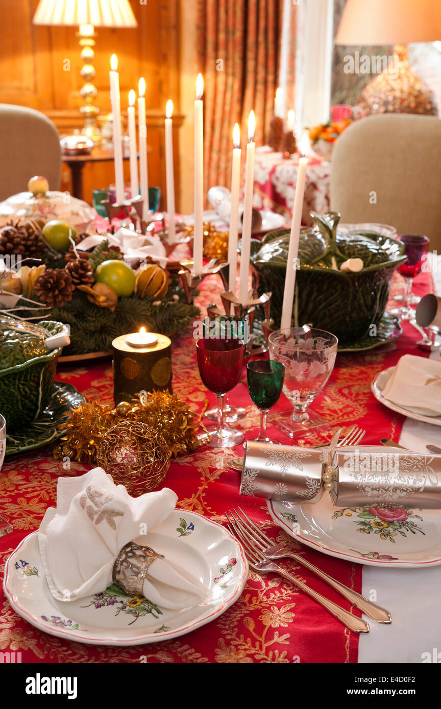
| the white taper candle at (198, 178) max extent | 10.4 in |
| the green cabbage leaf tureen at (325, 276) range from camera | 53.0 in |
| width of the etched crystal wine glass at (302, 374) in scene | 3.0 in |
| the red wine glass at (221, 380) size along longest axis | 5.1 in |
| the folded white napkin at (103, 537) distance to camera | 37.1 in |
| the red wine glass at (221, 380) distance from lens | 45.7 in |
